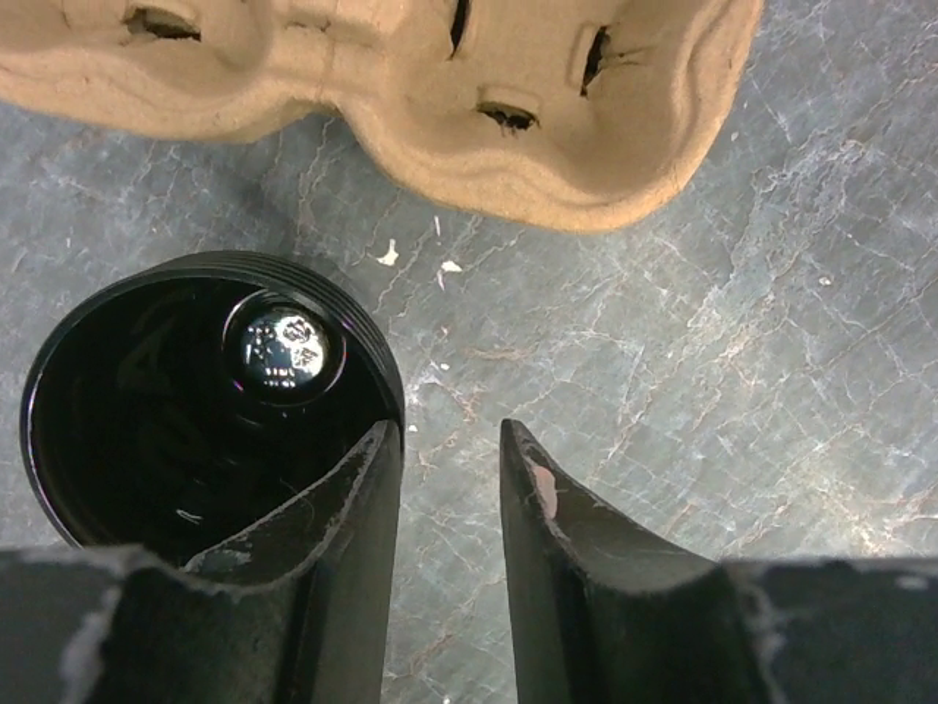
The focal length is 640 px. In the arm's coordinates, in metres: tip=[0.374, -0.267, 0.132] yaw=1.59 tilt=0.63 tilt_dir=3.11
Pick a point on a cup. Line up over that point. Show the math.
Cup: pixel (161, 426)
Going straight down, the gripper lands at: (440, 326)
Error right in the picture ≈ -0.085 m
Error up in the picture ≈ -0.013 m
Picture right, in the arm's axes = (cos(yaw), sin(yaw)) = (cos(1.59), sin(1.59)) = (-0.019, 1.000)
Picture up, in the arm's axes = (-sin(yaw), cos(yaw)) = (-1.000, -0.019)
Move = error right × picture right + error up × picture up = -0.085 × (-0.019, 1.000) + (-0.013) × (-1.000, -0.019) = (0.015, -0.085) m
New position = tip + move = (0.374, -0.267) + (0.015, -0.085) = (0.389, -0.352) m
Length of the move = √(0.015² + (-0.085)²) = 0.086 m
Lined up before moving (within 0.02 m)? 0.086 ≥ 0.02, so no
